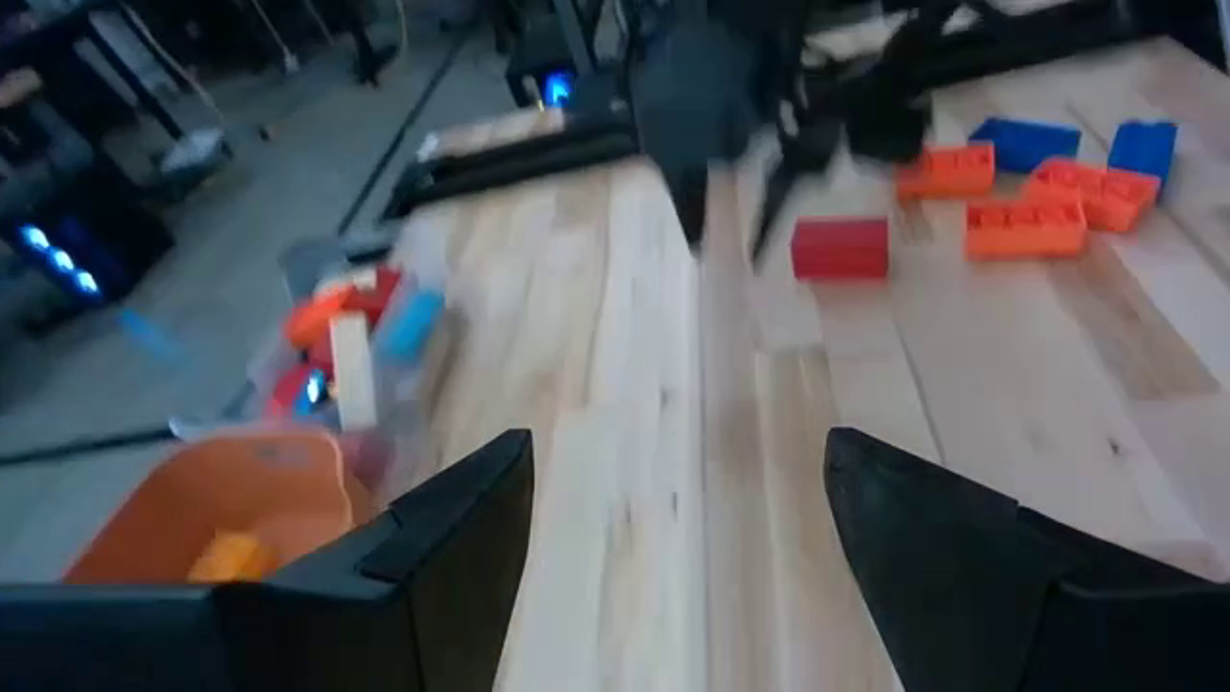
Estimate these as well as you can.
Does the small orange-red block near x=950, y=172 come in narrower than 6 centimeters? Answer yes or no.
Yes.
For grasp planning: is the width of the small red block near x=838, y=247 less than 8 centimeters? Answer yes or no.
Yes.
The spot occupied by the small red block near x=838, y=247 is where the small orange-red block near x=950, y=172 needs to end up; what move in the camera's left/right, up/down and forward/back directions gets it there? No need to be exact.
Left: 9 centimeters, down: 6 centimeters and back: 3 centimeters.
